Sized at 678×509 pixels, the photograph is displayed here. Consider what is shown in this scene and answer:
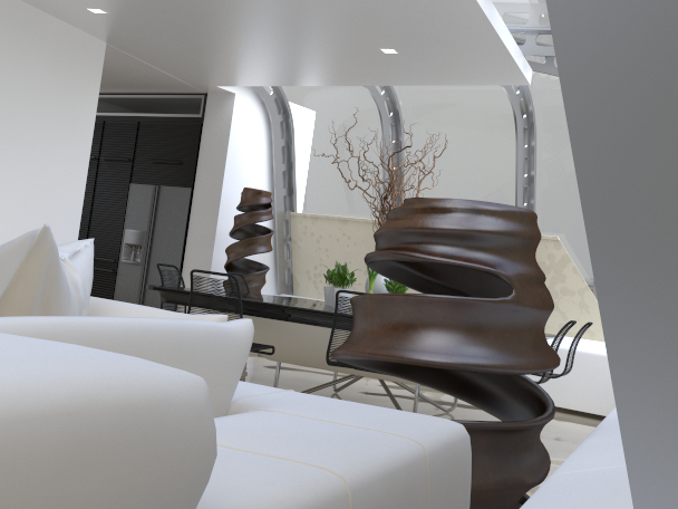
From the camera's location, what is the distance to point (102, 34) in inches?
350

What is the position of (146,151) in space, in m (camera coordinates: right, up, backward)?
(-2.29, 1.23, -11.71)

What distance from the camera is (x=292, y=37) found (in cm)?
811

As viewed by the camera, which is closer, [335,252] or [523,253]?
[523,253]

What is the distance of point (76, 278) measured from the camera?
1.80 meters

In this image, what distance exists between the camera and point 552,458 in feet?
21.6

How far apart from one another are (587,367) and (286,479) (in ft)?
28.2

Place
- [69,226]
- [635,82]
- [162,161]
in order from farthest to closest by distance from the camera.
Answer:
[162,161] → [69,226] → [635,82]

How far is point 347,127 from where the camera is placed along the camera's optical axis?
37.1 feet

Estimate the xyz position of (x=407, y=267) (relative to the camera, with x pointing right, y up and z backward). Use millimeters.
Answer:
(217, -41, -3150)

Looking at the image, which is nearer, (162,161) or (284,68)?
(284,68)

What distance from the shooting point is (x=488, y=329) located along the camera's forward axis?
269 cm

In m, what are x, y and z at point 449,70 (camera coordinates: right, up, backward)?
(0.96, 1.59, -8.57)

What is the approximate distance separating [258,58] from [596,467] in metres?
7.58

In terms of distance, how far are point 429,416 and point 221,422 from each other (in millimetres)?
664

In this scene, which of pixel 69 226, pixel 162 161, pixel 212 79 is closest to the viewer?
pixel 69 226

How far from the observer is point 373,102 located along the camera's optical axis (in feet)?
35.9

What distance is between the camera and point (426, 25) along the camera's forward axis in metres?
7.22

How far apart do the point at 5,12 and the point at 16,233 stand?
183cm

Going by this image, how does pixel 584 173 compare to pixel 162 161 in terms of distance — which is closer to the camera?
pixel 584 173

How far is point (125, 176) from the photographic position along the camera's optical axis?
11.9 m

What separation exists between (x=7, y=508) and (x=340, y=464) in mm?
877

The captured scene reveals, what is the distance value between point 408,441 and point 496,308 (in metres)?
0.89
